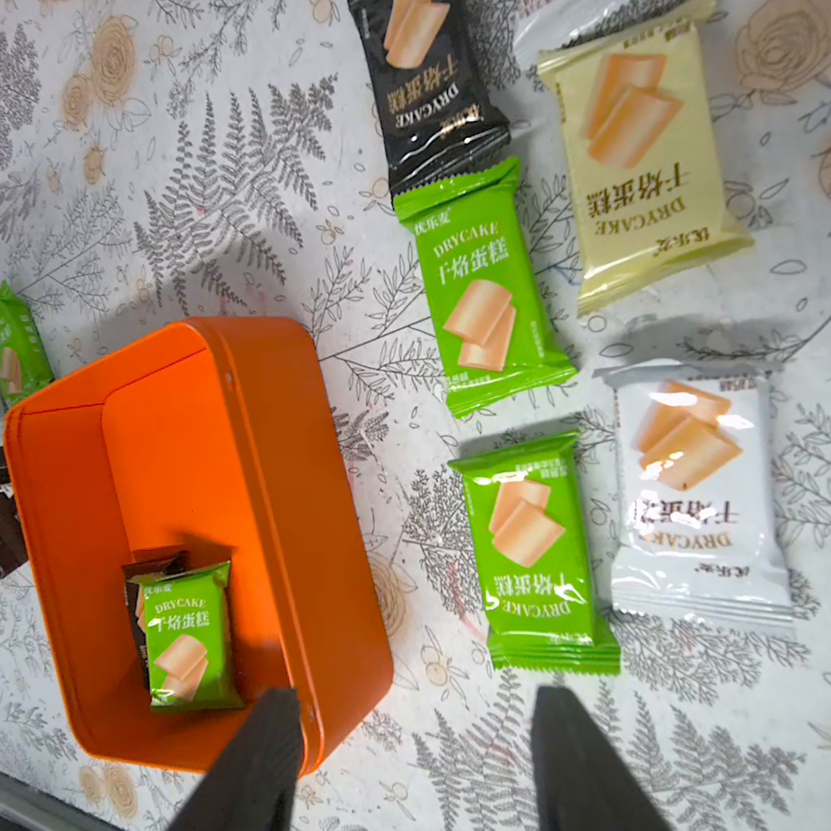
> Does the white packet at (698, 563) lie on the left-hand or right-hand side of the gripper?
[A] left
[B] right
B
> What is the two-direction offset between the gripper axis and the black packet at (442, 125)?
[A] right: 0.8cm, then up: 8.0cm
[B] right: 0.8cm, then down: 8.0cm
A
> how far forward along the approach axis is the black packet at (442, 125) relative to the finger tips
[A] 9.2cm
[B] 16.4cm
B
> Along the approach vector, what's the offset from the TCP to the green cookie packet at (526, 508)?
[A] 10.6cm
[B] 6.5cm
A
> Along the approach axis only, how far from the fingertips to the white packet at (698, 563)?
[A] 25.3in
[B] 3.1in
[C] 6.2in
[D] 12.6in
B
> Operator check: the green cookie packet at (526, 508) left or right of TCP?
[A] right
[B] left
A
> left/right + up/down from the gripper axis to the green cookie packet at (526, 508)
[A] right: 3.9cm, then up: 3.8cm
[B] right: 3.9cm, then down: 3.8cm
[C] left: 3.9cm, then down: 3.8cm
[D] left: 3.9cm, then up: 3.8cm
B
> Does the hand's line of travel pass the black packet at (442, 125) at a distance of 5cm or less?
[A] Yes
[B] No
B
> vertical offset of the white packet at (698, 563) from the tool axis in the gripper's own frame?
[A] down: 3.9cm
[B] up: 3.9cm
A
